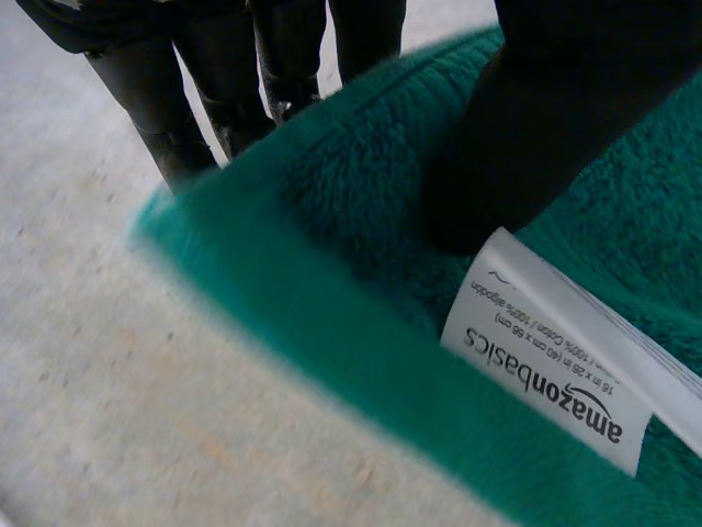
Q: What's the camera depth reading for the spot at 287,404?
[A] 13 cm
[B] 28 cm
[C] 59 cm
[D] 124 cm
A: [C]
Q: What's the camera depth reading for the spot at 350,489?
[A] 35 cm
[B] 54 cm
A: [B]
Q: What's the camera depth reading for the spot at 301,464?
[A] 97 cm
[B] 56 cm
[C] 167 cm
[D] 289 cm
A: [B]
